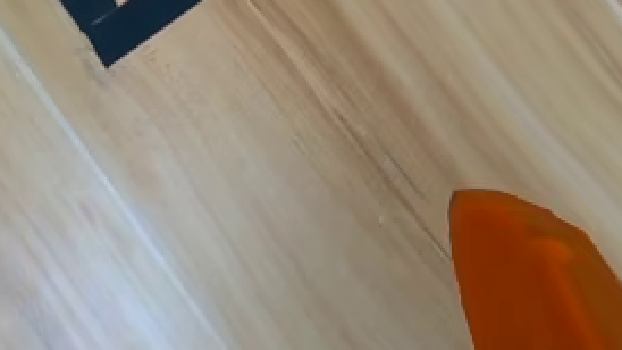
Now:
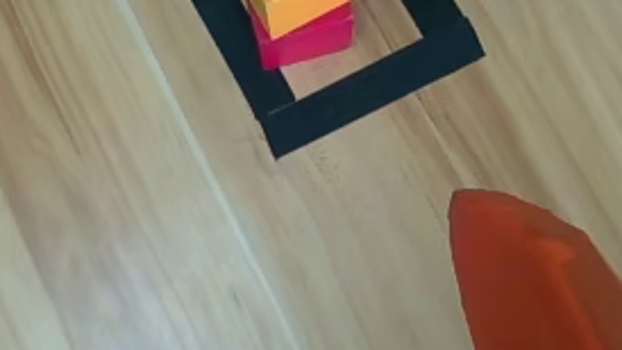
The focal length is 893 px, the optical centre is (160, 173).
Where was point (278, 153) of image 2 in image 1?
[107, 61]
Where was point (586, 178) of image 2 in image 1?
[409, 37]
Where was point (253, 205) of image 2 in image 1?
[91, 118]
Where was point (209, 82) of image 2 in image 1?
[29, 1]
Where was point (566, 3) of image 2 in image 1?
out of view
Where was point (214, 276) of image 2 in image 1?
[63, 194]
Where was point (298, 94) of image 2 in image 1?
out of view
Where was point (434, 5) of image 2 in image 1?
out of view
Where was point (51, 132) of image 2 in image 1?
out of view
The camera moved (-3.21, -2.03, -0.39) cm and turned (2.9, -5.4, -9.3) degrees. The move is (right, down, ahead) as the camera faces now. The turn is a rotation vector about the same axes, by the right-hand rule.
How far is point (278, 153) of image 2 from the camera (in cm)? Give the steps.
Match in image 1: (107, 61)
Lens distortion: small
Without the rotation = (107, 61) rotated by (-2.9, 5.4, 9.3) degrees = (206, 106)
Disparity in x = 206 - 278 = -72 px
Pixels from centre = 206 - 160 = 46 px
Depth = (focal length × move right - pixels from centre × move ahead) / disparity = (893 × (-3.21) - 46 × (-0.39)) / (-72) = (-2866.53 - (-17.94)) / (-72) = -2848.59 / (-72) = 39.6 cm
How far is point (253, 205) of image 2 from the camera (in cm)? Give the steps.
Match in image 1: (91, 118)
Lens distortion: small
Without the rotation = (91, 118) rotated by (-2.9, 5.4, 9.3) degrees = (181, 160)
Disparity in x = 181 - 253 = -72 px
Pixels from centre = 181 - 160 = 21 px
Depth = (focal length × move right - pixels from centre × move ahead) / disparity = (893 × (-3.21) - 21 × (-0.39)) / (-72) = (-2866.53 - (-8.19)) / (-72) = -2858.34 / (-72) = 39.7 cm
